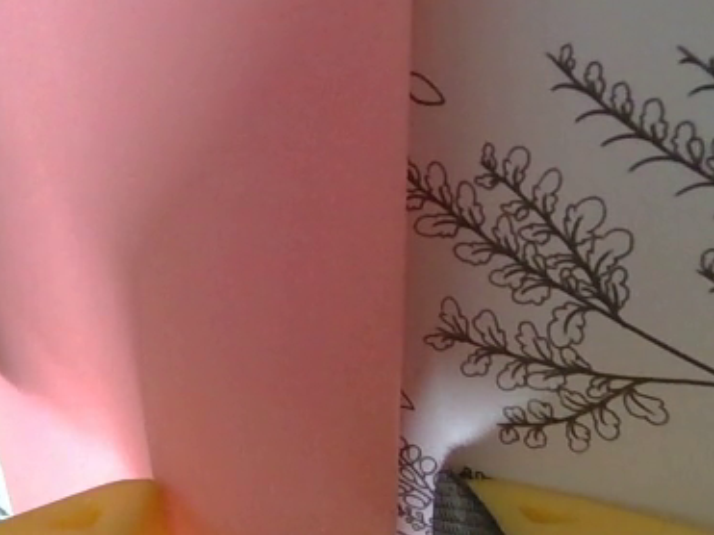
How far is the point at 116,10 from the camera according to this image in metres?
0.074

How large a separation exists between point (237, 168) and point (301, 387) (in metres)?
0.027

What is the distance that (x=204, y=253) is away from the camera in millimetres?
82

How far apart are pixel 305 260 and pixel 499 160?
0.074 feet

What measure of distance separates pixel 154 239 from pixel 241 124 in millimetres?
18

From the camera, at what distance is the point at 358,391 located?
3.47 inches

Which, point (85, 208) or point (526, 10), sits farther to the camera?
point (85, 208)

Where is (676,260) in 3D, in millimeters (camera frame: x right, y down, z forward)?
(29, -1, 70)

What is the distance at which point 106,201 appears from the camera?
0.276ft

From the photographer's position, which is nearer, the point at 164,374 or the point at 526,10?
the point at 526,10

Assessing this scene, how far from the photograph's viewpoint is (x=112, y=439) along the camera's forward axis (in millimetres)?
103

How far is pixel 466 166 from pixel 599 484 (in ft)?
0.123

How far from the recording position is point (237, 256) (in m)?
0.081

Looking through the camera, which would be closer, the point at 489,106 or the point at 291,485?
the point at 489,106

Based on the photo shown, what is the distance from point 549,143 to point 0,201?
0.238 feet

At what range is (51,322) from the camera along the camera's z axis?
10.2cm

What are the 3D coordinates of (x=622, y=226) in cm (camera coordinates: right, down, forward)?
(2.4, -0.4, 7.0)

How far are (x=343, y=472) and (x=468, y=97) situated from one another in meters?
0.047

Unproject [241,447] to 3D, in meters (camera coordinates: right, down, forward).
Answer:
(-0.014, 0.022, 0.091)

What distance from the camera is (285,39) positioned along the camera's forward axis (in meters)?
0.071

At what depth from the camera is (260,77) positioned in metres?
0.072
